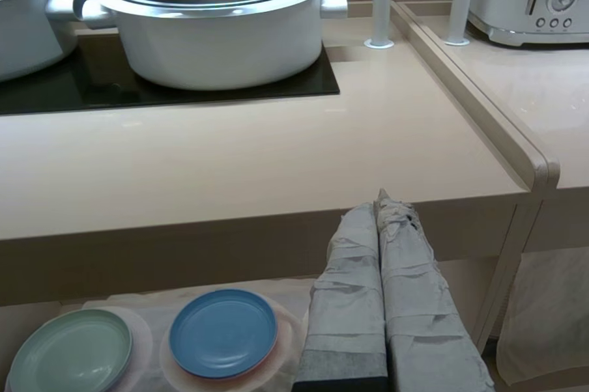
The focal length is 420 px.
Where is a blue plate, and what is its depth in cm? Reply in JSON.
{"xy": [223, 333], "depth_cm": 77.5}
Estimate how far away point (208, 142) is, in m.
0.503
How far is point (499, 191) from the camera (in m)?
0.429
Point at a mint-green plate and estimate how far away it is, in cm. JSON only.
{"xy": [71, 357], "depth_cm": 74.2}
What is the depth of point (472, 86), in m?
0.560
